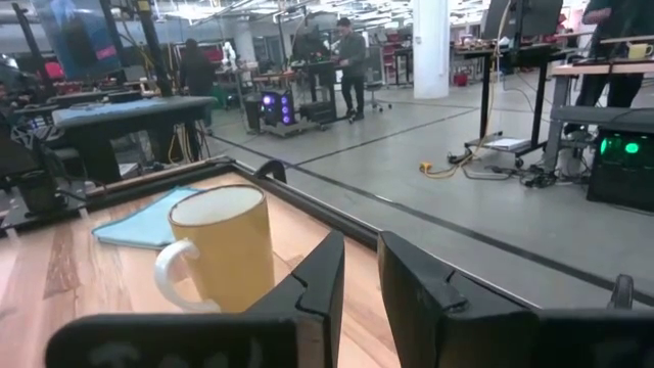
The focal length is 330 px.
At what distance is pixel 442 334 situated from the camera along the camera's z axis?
58 millimetres

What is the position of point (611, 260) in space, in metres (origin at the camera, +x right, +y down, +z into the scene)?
(1.401, 0.369, 1.615)

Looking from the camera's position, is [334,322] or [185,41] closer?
[334,322]

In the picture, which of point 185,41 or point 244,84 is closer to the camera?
point 185,41

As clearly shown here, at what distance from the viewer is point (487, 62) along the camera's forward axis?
9.482 ft

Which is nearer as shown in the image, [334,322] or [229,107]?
[334,322]

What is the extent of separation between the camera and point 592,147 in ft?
7.543

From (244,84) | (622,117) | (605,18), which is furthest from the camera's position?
(244,84)

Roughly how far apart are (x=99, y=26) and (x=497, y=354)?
109.8 centimetres

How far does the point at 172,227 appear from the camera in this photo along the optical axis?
301 millimetres

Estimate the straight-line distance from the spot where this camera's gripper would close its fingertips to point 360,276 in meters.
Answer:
0.290

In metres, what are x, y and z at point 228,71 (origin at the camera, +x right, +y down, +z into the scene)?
(-1.538, -1.768, 5.097)

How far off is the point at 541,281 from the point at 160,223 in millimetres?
1656

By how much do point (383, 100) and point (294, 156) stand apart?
2.913 m

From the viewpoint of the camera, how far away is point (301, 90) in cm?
485.4

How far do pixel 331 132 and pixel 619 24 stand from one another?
10.060 feet

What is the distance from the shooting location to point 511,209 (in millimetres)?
2202

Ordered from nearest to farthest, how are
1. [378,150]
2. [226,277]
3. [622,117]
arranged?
[226,277]
[622,117]
[378,150]

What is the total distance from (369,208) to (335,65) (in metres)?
2.912

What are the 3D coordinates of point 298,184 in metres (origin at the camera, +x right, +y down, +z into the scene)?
(-0.260, -0.008, 2.976)

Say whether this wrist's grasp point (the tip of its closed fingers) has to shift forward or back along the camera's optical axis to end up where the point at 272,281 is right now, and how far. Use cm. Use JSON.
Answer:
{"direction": "forward", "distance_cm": 24.5}

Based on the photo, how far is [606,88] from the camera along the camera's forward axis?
2335 millimetres

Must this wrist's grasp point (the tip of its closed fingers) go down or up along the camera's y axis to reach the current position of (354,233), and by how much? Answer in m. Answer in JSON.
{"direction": "down", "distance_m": 0.049}

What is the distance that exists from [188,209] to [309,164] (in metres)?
3.216

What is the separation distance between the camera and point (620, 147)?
203.2cm

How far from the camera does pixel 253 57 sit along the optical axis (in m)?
5.188

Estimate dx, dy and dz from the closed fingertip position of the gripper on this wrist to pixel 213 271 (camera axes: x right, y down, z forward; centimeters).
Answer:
(-11.6, 6.1, 19.5)
